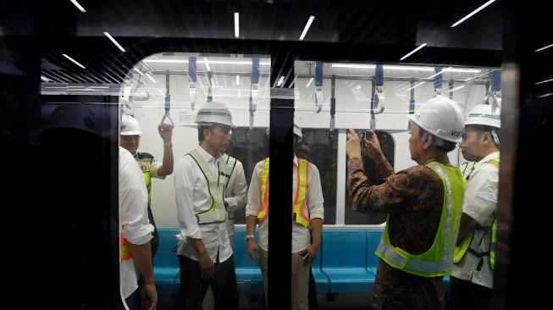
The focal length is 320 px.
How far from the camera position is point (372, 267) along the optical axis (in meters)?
1.76

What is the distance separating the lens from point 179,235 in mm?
1446

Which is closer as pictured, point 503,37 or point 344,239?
point 503,37

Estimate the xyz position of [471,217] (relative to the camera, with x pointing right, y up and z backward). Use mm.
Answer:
(1006, -321, -1629)

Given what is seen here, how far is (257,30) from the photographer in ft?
4.32

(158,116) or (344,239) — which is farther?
(344,239)

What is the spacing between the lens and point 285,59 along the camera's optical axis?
52.6 inches

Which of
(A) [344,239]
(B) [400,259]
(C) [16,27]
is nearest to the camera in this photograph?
(C) [16,27]

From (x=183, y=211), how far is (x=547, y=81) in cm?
175

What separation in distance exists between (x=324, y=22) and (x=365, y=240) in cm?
128

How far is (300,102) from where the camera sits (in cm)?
139

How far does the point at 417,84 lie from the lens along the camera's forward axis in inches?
57.6

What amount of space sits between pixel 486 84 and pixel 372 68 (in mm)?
554

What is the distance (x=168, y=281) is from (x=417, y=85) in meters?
1.46

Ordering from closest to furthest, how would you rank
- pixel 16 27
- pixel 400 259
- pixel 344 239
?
pixel 16 27
pixel 400 259
pixel 344 239

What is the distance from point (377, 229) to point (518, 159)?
0.76 m

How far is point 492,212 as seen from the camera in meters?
1.54

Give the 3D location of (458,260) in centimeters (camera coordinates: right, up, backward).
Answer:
(100, -58, -173)

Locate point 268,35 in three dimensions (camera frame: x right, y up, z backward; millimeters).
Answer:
(-32, 501, -1318)

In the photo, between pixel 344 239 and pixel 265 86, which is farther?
pixel 344 239

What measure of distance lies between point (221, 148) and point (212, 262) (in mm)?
536

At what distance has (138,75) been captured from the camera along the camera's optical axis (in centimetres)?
136

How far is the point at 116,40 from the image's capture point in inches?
51.8
